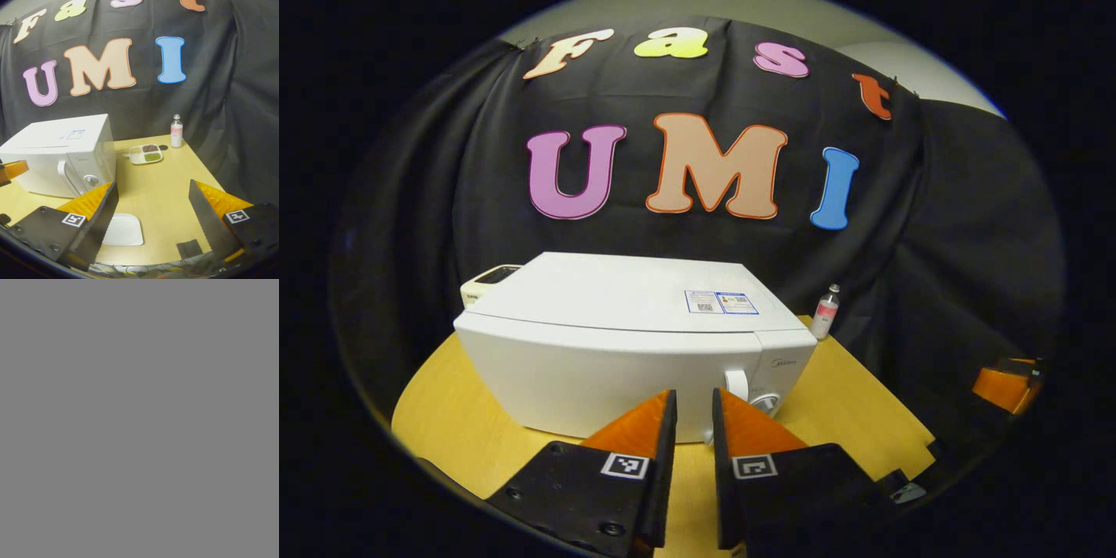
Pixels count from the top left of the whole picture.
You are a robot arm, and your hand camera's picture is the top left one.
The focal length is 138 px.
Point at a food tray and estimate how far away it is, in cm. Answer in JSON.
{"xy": [145, 153], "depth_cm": 64.4}
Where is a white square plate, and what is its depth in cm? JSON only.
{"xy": [125, 229], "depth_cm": 28.2}
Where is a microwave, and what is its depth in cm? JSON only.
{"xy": [59, 157], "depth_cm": 30.5}
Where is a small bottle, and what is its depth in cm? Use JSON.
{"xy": [176, 131], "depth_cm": 66.9}
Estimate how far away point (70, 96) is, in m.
0.650
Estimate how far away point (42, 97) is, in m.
0.599
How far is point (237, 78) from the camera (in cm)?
65.9
